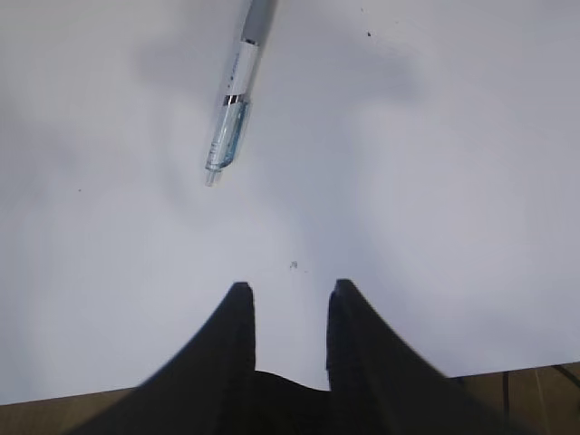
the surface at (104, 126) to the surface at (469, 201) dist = 24.4 cm
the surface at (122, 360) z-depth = 35.2 cm
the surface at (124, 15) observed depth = 28.8 cm
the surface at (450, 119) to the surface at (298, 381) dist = 20.7 cm
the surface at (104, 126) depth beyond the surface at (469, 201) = 4.3 cm
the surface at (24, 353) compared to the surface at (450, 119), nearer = The surface at (450, 119)
